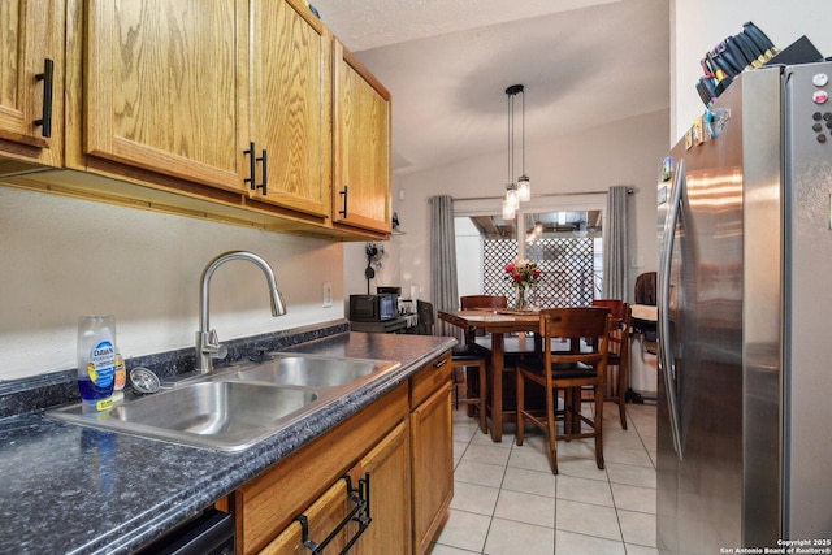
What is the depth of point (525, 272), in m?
3.254
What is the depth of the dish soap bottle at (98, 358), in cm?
87.7
